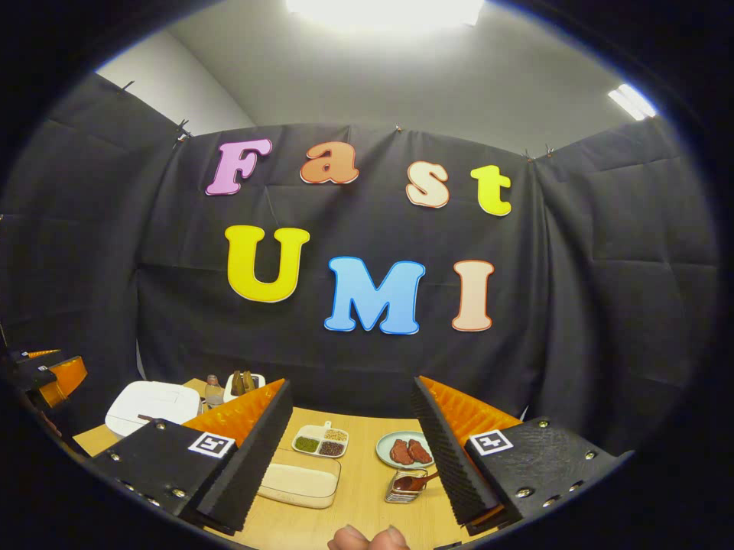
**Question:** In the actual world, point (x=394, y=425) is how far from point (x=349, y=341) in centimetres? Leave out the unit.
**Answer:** 39.4

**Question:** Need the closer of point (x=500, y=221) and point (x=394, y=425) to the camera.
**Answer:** point (x=394, y=425)

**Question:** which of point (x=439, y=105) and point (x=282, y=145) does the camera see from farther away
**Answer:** point (x=439, y=105)

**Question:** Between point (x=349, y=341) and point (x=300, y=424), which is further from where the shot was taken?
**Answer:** point (x=349, y=341)

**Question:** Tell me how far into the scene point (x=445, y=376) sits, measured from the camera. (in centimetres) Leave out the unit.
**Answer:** 85.3

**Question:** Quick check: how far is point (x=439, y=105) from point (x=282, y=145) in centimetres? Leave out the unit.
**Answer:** 192.8

